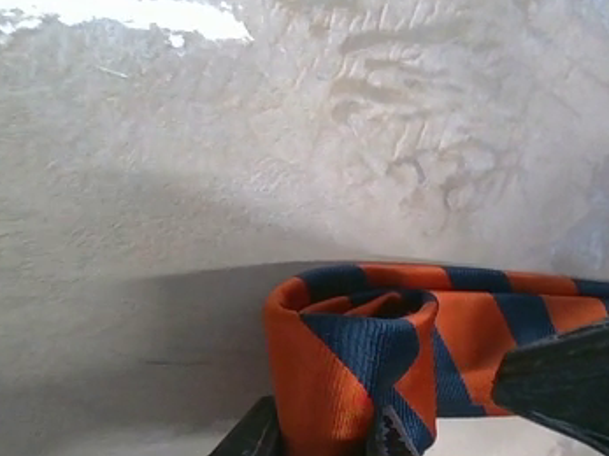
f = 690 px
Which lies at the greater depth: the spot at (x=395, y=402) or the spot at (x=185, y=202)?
The spot at (x=185, y=202)
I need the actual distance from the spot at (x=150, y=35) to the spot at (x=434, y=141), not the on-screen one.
3.1 inches
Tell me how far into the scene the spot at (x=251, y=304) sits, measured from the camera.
6.5 inches
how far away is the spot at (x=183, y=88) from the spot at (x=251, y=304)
2.0 inches
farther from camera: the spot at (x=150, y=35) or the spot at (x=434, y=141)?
The spot at (x=434, y=141)
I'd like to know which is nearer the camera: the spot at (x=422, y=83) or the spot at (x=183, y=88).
The spot at (x=183, y=88)
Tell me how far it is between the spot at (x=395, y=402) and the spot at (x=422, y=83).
3.5 inches
